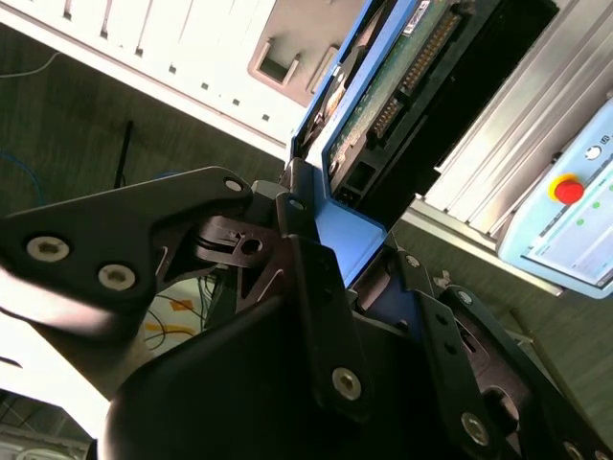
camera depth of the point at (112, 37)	42.1 centimetres.
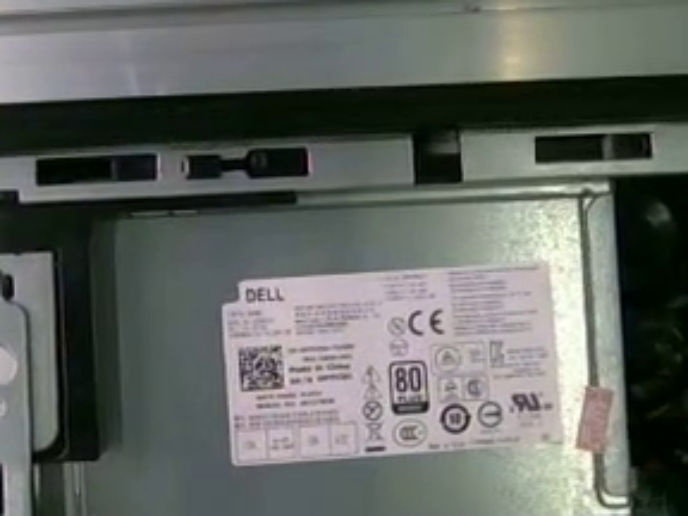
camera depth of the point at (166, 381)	21.3 centimetres.
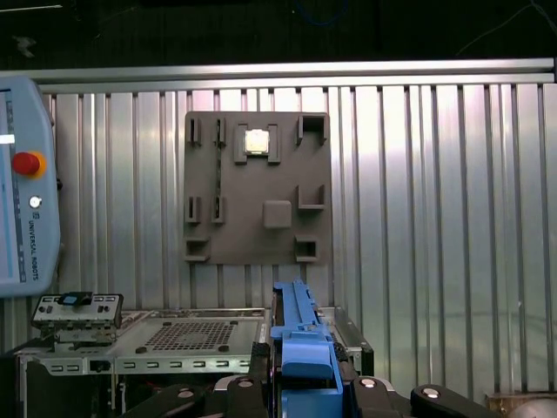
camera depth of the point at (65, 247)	49.4 centimetres.
